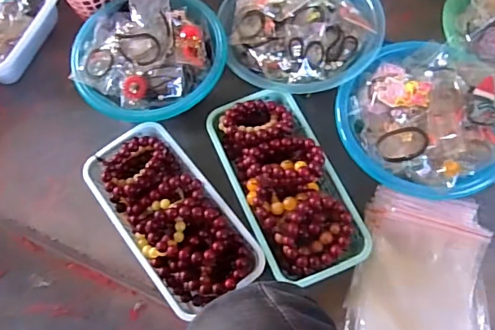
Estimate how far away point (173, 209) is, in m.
0.58
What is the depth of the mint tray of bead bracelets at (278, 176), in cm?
62.4
